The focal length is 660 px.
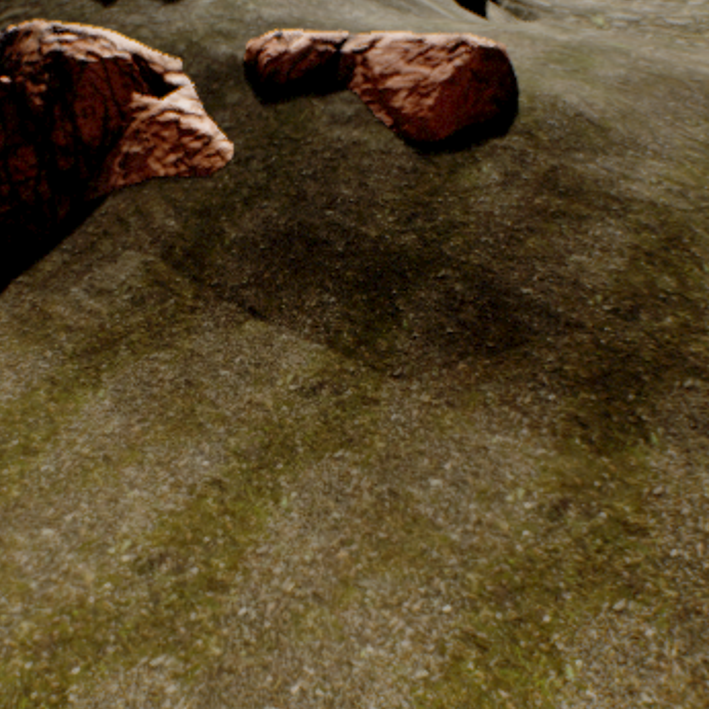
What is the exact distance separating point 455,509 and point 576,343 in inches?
114

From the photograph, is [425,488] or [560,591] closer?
[560,591]

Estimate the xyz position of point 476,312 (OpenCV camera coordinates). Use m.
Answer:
(1.59, -0.58, 9.11)

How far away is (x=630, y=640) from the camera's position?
6360 mm

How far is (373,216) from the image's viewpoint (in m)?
10.2

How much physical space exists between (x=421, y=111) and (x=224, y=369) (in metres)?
5.70

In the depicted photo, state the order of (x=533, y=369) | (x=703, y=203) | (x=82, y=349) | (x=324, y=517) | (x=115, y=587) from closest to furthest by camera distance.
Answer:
(x=115, y=587) → (x=324, y=517) → (x=533, y=369) → (x=82, y=349) → (x=703, y=203)

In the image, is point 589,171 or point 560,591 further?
point 589,171

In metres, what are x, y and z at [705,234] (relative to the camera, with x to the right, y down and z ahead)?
(5.00, -1.75, 10.17)

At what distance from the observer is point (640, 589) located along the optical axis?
6724 millimetres

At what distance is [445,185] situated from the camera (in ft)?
34.5

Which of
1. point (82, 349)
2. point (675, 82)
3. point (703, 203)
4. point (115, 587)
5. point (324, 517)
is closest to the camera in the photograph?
point (115, 587)

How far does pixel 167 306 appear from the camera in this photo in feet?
31.7

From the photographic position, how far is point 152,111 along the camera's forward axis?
1184cm

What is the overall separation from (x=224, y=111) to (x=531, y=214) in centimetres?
597

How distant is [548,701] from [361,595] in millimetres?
1785

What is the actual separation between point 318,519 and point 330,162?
20.7 feet

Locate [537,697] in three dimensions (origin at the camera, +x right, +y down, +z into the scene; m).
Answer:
(1.51, 2.90, 5.87)

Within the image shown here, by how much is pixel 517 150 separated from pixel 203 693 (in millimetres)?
9046

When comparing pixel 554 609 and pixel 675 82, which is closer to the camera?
pixel 554 609

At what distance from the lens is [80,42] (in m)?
11.8

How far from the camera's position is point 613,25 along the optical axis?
23832mm

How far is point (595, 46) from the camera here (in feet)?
51.4
